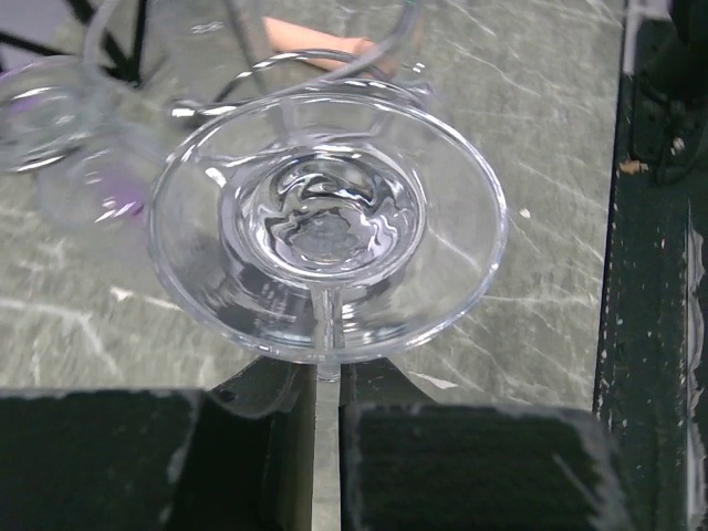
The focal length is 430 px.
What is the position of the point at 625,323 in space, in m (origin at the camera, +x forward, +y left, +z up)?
(0.353, -0.225, -0.045)

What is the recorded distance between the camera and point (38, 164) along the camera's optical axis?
166 mm

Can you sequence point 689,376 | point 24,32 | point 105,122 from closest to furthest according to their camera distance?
point 105,122, point 689,376, point 24,32

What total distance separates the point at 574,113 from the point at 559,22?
140 millimetres

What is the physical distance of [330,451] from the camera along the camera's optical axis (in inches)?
1.92

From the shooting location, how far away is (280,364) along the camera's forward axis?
98mm

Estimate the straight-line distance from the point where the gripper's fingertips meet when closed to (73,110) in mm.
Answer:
138

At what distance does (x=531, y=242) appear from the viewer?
0.391 meters

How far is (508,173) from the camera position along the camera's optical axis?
16.66 inches

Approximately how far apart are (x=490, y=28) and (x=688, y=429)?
0.455 meters

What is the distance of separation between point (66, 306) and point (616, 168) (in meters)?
0.541

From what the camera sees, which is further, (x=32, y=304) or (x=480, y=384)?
(x=32, y=304)

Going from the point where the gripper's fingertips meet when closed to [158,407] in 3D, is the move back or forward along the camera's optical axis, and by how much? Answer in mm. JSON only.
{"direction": "back", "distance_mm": 116}

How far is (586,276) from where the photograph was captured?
1.226ft

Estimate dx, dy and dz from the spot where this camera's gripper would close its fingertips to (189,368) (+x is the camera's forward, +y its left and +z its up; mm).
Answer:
(220, 133, -68)

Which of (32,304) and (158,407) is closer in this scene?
(158,407)

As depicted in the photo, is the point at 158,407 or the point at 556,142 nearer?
the point at 158,407

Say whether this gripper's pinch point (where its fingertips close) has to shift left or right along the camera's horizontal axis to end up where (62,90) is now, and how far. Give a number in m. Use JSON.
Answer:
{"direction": "left", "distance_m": 0.115}

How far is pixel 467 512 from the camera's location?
0.094 ft

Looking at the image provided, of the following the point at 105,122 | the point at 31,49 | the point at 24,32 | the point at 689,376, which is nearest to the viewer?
the point at 105,122

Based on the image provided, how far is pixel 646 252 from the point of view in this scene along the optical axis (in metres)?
0.376

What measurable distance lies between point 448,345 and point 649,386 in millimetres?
155

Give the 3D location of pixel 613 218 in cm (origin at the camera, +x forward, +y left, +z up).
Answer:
(39.5, -24.0, 4.6)

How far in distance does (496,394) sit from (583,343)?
0.085m

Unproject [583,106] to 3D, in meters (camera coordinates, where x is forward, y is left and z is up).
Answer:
(0.450, -0.242, 0.169)

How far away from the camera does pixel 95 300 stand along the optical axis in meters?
0.403

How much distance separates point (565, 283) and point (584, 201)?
3.49 inches
